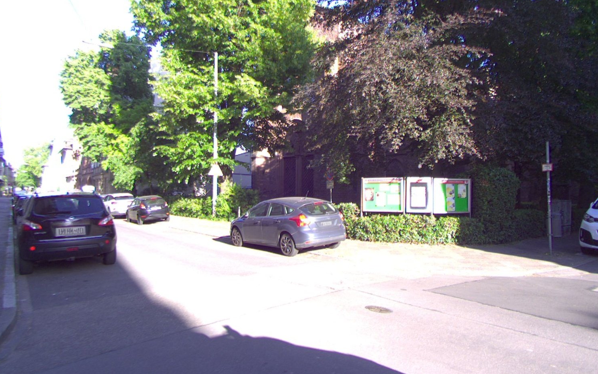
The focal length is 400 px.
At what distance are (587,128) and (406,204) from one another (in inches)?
286

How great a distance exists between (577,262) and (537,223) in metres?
5.18

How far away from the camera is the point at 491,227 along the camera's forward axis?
12.5 meters

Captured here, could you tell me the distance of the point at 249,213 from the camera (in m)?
12.2

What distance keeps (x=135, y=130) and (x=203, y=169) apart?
10.3 meters

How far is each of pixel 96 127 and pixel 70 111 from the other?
6.68 meters

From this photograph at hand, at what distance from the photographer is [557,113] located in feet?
43.0

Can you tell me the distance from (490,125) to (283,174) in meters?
27.6

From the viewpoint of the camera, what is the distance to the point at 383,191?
12968 millimetres

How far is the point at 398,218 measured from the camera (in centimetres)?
1251

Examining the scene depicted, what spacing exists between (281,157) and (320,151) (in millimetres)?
19533

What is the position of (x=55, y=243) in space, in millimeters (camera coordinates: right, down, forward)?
(-4643, 1045, 7442)

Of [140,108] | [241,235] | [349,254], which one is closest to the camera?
[349,254]

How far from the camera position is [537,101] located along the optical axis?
40.1 feet

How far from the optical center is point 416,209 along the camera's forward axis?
12.5 meters

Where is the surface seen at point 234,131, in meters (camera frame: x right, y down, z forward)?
(-3.51, -2.90, 21.76)

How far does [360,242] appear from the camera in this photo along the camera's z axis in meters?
12.4

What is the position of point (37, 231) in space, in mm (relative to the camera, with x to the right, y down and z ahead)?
(-4948, 815, 7389)

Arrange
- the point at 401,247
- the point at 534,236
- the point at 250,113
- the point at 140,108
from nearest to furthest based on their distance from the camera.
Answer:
the point at 401,247 < the point at 534,236 < the point at 250,113 < the point at 140,108

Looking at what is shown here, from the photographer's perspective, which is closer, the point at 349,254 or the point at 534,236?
the point at 349,254

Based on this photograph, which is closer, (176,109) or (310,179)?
(176,109)

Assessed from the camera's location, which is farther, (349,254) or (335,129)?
(335,129)

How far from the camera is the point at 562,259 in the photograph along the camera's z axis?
31.9ft
